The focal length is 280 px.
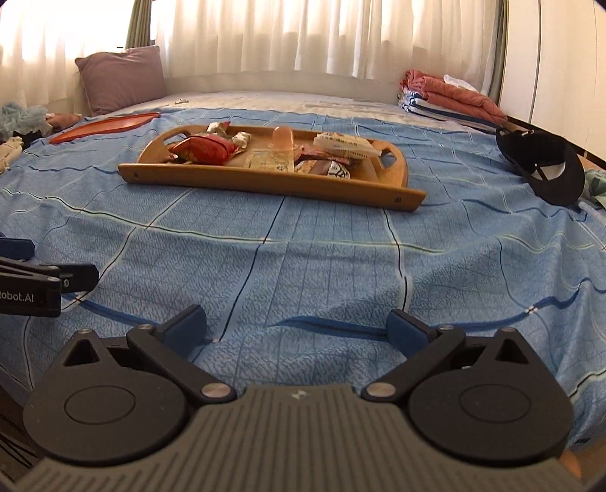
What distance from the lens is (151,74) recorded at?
1342 mm

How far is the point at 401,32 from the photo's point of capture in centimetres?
126.1

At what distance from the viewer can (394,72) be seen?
141.1 cm

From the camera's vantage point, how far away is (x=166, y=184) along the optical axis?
30.9cm

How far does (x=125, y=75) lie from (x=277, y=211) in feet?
5.126

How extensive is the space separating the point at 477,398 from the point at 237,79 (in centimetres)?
185.5

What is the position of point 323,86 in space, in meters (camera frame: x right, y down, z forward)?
(0.138, -0.920, 1.503)

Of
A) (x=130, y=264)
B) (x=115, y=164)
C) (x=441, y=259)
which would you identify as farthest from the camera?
(x=115, y=164)

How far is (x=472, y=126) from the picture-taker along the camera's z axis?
1.136 metres

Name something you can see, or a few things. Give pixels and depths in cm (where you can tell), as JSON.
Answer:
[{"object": "clear jelly cup", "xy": [282, 136]}, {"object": "wooden tray", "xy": [265, 182], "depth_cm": 29.4}, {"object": "mauve pillow", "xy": [123, 78], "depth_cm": 113.7}, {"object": "black cap", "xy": [542, 167]}, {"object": "orange-red flat tray", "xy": [106, 127]}, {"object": "red bag", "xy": [205, 150], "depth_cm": 31.7}]

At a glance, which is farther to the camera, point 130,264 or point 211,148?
point 211,148

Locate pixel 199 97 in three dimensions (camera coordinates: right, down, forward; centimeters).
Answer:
(-52.9, -75.6, 128.4)

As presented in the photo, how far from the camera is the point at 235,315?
157 mm

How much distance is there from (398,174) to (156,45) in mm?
1878

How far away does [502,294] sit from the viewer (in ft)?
0.563

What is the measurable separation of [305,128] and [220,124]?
20.9 centimetres

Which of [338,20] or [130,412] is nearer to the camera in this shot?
[130,412]

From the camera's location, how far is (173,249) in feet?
0.650
